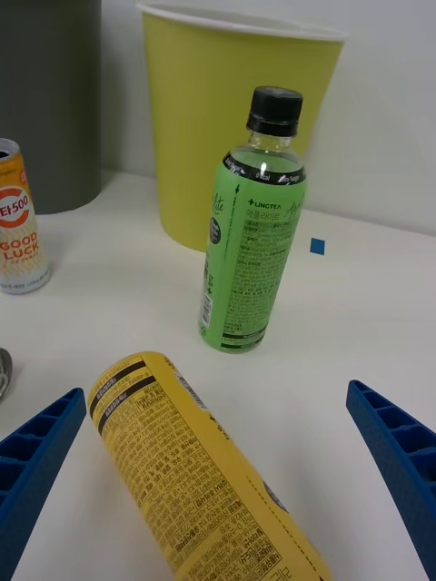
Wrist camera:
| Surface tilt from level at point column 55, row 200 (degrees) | 86 |
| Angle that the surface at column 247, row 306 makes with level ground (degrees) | 89 |
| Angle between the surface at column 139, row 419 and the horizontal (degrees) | 27 |
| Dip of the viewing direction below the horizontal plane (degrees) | 40 |
